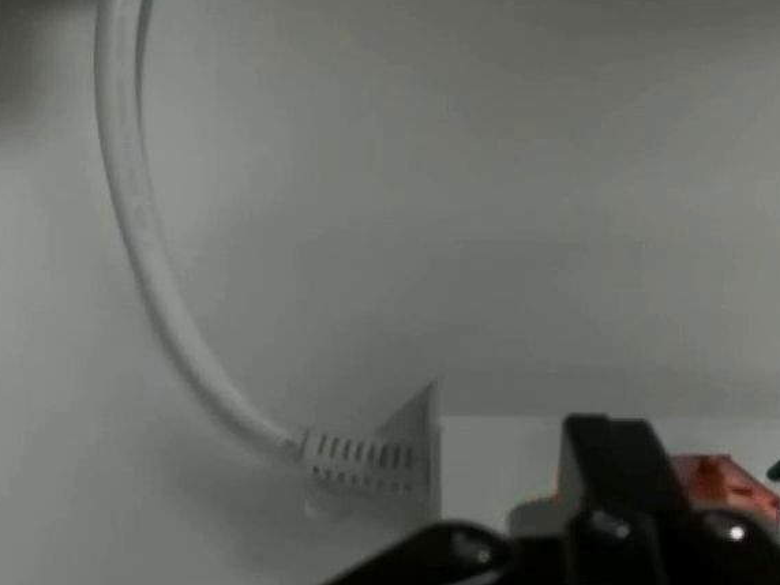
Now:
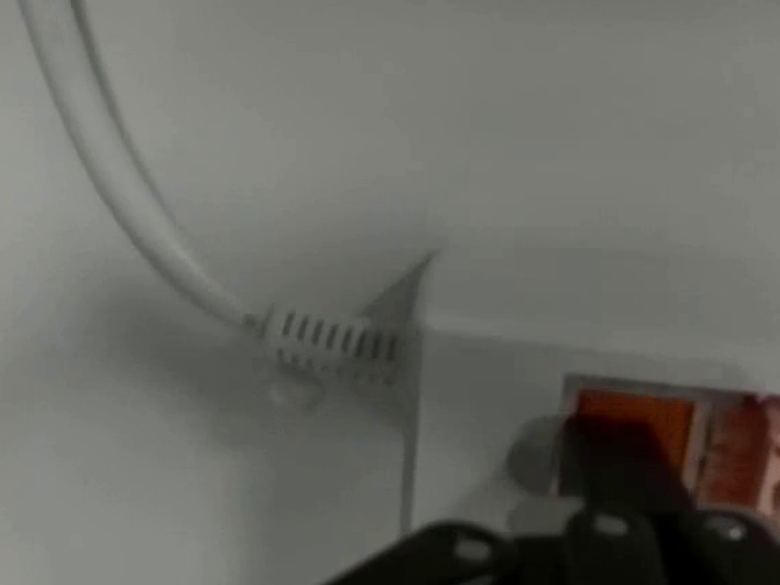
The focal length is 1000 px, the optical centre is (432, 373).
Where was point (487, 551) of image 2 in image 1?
on the gripper
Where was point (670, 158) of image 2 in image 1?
[620, 289]
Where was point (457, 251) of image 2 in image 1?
[458, 374]
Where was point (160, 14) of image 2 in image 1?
[213, 205]
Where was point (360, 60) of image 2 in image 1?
[373, 230]
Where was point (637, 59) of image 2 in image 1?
[587, 215]
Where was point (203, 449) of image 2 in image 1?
[246, 567]
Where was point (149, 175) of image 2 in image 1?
[202, 331]
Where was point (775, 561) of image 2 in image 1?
on the gripper
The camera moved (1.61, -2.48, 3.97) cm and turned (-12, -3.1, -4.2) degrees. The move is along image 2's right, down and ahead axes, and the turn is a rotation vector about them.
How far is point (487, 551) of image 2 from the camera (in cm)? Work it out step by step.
In image 1: it moves with the camera, so can't triangulate
Depth by eye ≈ 12.0 cm
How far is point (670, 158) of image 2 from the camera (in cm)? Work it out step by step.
In image 1: (620, 289)
Lens distortion: small
With the camera's turn undone = (620, 289) rotated by (12, 3.1, 4.2) degrees = (699, 86)
Disparity in y = 86 − 158 = -72 px
Pixels from centre = 86 − 373 = -287 px
Depth = (focal length × move down − pixels from centre × move ahead) ÷ disparity = (1000 × (-2.48) − (-287) × 3.97) ÷ (-72) = (-2480 − (-1139.39)) ÷ (-72) = -1340.61 ÷ (-72) = 18.6 cm
